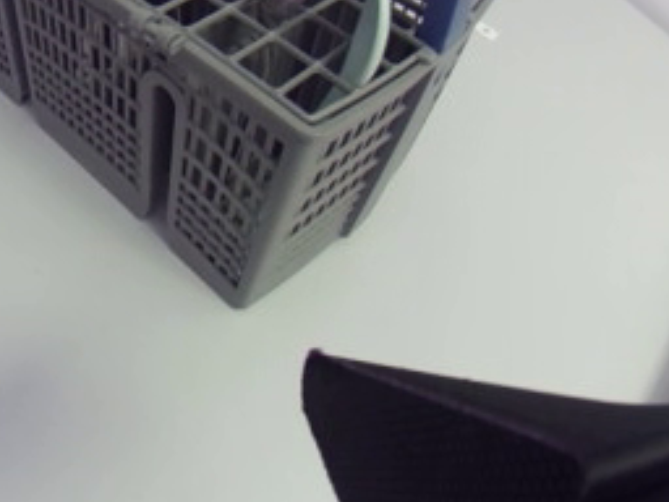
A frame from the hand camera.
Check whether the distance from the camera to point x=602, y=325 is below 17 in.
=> Yes
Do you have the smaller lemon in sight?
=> No
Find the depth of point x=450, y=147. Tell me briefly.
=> Estimated at 13.6 in.
